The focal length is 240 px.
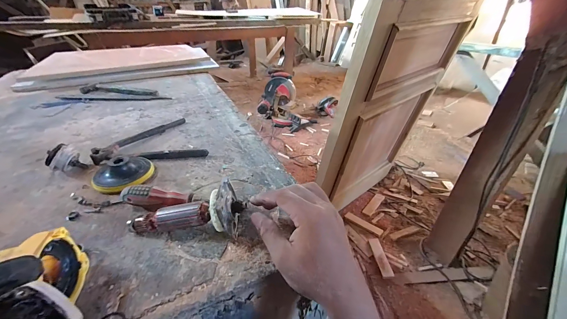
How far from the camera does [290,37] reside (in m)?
2.56

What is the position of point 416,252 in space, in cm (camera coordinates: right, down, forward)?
(61.9, 43.1, 112.6)

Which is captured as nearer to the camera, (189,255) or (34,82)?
(189,255)

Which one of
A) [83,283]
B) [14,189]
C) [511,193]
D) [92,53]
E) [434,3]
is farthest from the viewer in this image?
[511,193]

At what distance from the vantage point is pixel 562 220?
499mm

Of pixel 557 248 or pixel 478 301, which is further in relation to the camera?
pixel 478 301

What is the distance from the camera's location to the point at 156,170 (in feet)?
1.45

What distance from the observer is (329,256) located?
9.34 inches

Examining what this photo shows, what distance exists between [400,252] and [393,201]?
383mm

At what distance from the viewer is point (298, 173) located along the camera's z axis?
1727mm

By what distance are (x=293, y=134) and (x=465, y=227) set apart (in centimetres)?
154.5

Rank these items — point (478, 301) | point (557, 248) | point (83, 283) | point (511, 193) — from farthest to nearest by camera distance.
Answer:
1. point (511, 193)
2. point (478, 301)
3. point (557, 248)
4. point (83, 283)

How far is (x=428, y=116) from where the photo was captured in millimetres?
2466

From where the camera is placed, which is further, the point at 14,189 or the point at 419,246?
the point at 419,246

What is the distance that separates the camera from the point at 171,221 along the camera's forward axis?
0.30 metres

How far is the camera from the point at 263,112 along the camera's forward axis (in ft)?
7.87

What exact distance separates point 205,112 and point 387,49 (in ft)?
1.78

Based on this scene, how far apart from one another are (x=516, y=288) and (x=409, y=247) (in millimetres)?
577

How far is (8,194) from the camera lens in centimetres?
38.9

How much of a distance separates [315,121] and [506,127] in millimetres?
1813

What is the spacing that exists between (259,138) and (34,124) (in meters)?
0.60

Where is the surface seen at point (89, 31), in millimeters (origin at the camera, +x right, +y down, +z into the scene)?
(-1511, -994, 1882)

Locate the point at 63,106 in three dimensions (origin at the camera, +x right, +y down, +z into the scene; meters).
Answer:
(-0.653, -0.156, 0.718)
